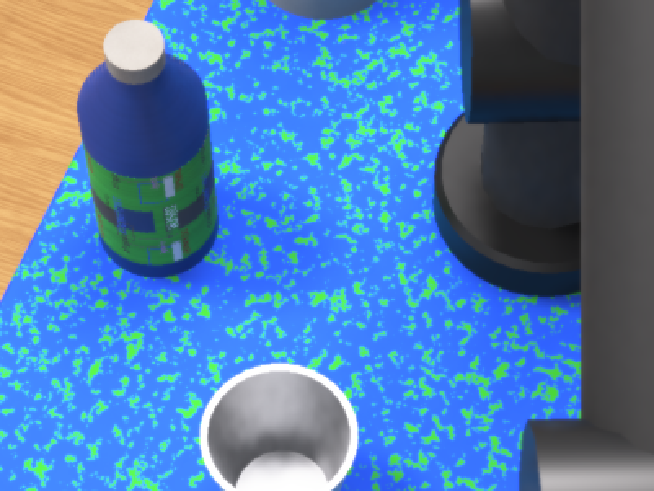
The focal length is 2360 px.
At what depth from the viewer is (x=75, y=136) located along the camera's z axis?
7.846 ft

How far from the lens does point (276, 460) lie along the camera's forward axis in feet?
4.076

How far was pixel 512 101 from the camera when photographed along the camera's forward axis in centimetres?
114.4

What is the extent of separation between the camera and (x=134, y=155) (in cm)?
119.0

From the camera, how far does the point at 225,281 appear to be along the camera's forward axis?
4.262 ft

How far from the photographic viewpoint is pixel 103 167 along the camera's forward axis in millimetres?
1210

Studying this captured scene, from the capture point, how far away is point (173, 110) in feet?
3.885

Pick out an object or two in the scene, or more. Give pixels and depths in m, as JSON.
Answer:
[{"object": "cup", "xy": [279, 449], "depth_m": 1.244}, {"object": "bottle", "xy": [149, 154], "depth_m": 1.189}]

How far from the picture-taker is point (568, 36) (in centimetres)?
110.5
